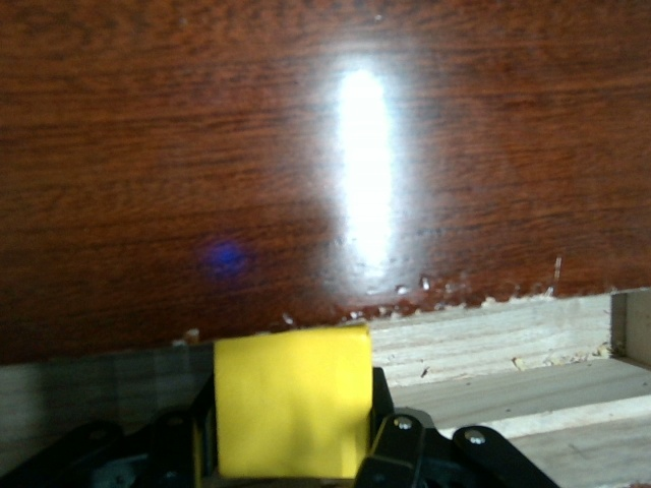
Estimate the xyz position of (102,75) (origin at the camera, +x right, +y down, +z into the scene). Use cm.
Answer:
(-4.4, -3.3, 7.7)

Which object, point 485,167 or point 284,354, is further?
point 284,354

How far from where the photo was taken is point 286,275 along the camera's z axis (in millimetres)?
85

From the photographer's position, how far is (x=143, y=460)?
100 mm

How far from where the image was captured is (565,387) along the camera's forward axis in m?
0.18

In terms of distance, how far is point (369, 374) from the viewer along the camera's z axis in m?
0.13

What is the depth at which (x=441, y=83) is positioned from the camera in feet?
0.29

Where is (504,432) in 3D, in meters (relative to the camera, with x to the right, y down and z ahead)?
(0.070, 0.075, 0.156)

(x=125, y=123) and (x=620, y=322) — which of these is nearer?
(x=125, y=123)

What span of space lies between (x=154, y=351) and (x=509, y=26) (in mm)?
172

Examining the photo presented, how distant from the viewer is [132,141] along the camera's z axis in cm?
7.8

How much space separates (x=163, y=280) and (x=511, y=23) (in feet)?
0.32

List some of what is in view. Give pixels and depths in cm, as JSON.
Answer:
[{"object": "block", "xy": [291, 402], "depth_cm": 12.6}]

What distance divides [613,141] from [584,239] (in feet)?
0.08

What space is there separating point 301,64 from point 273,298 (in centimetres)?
5.0

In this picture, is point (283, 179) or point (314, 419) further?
point (314, 419)

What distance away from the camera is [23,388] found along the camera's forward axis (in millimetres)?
162

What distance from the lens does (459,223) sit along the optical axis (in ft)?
0.30
